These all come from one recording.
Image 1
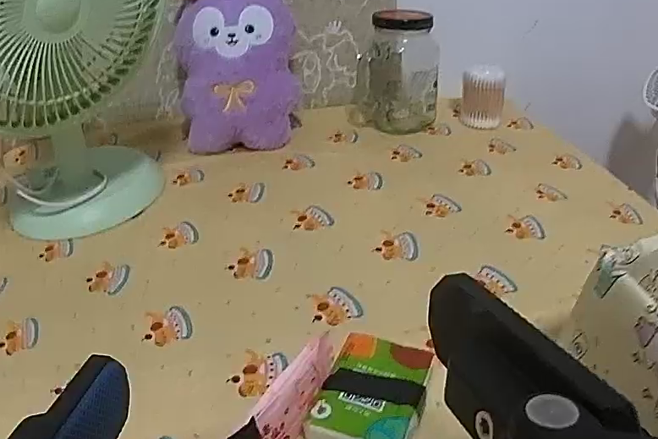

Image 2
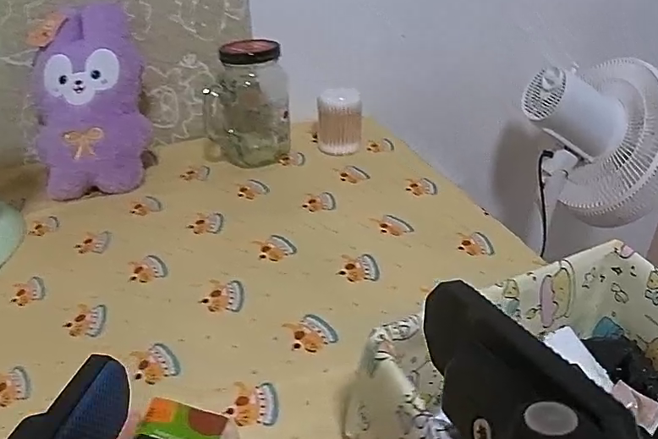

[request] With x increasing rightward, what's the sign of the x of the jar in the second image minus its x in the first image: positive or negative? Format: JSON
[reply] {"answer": "negative"}
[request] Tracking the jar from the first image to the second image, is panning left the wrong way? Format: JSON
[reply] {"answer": "no"}
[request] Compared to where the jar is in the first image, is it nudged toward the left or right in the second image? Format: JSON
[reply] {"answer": "left"}
